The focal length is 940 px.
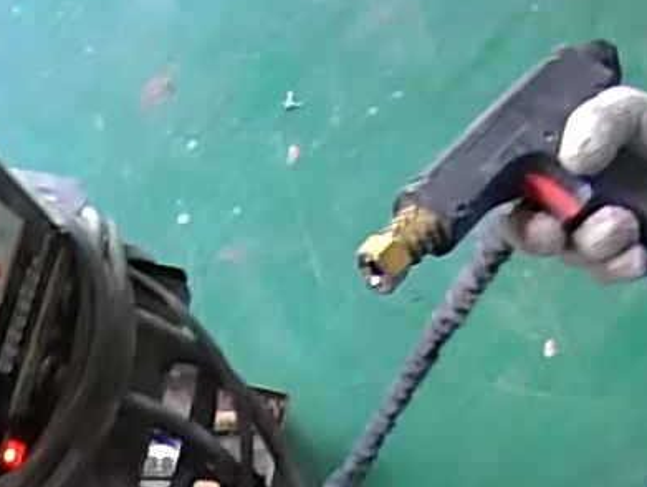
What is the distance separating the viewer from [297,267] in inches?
59.99

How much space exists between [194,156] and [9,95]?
358 mm

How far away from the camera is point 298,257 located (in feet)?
5.01

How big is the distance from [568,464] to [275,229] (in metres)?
0.59

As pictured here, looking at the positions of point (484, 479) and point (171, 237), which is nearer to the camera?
point (484, 479)

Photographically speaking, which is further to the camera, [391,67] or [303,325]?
[391,67]

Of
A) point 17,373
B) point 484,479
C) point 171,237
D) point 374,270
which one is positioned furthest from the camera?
point 171,237

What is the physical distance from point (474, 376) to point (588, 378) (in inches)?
7.42

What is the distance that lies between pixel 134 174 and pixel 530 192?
1.20m

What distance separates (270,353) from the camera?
4.861 feet

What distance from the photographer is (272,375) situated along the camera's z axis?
1.47 metres

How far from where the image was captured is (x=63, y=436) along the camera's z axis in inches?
27.16

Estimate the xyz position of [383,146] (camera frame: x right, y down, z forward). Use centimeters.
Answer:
(10.3, -16.7, 161.8)

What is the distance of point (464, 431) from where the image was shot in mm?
1412

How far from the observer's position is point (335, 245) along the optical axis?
154.9cm

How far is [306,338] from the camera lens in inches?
59.19

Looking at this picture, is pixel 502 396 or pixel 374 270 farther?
pixel 502 396

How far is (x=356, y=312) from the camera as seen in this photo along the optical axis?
1.53 metres

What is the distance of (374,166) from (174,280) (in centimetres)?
82.8

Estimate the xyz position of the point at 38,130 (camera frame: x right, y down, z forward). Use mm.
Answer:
(-509, -203, 1690)

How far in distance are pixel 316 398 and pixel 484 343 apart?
0.897 ft

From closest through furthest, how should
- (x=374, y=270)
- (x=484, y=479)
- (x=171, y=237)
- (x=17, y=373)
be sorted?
(x=374, y=270) → (x=17, y=373) → (x=484, y=479) → (x=171, y=237)

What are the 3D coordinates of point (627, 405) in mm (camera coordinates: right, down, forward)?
(476, 252, 1460)
